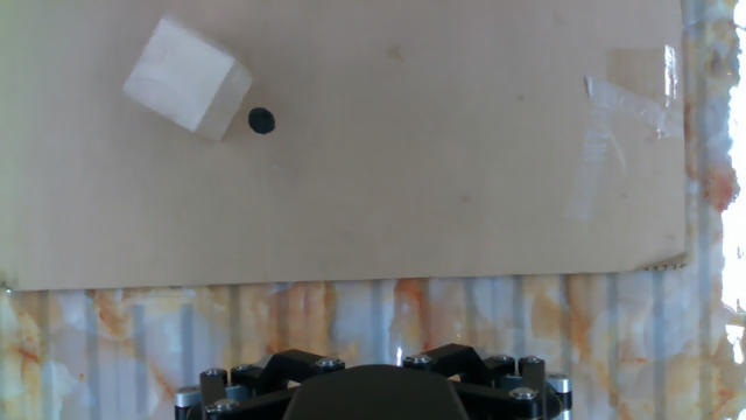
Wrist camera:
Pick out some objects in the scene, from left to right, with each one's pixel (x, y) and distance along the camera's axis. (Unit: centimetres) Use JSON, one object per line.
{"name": "white cube block", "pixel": [181, 76], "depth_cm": 43.6}
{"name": "small black disc", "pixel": [261, 120], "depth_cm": 43.7}

